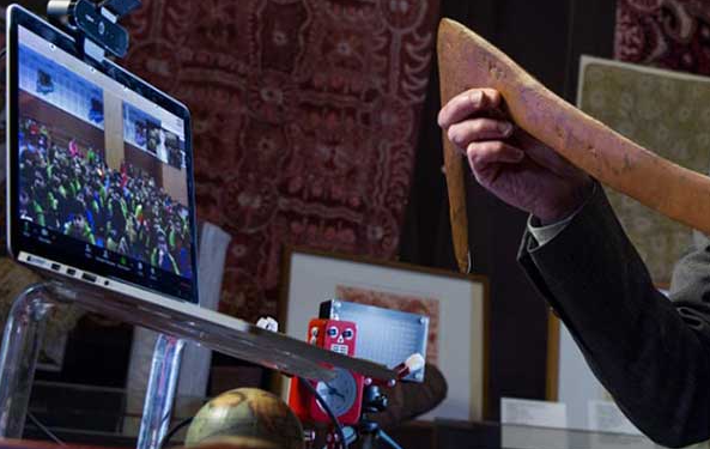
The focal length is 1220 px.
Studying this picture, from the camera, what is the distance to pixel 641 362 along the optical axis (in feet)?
4.97

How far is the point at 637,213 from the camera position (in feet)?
15.5

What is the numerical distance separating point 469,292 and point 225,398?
11.0 feet

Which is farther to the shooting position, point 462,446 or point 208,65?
point 208,65

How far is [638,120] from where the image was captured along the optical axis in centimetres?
474

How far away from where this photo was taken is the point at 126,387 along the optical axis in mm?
3973

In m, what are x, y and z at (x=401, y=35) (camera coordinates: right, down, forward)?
(0.17, -0.71, 4.59)

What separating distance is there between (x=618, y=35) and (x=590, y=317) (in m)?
3.64

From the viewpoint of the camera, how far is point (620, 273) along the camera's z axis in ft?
4.78

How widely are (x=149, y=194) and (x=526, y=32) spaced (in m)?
3.40

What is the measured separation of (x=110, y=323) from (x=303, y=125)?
0.96 metres

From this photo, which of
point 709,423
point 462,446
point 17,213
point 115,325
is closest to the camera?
point 17,213

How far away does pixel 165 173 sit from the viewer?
176cm

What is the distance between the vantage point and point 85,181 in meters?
1.54

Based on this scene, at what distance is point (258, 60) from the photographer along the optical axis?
4.37 meters

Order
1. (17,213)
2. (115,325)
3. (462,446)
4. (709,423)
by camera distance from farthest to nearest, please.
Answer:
(115,325) > (462,446) > (709,423) > (17,213)

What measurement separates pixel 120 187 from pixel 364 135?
2.87 m

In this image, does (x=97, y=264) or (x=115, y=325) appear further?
(x=115, y=325)

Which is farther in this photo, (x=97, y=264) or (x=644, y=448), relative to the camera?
(x=644, y=448)

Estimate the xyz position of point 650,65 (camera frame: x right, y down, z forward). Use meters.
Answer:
(1.21, -0.65, 4.89)

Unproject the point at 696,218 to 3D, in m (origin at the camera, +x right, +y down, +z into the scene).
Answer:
(0.31, 0.00, 1.07)

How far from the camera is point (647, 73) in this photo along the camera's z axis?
483 cm

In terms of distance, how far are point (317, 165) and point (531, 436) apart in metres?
1.60
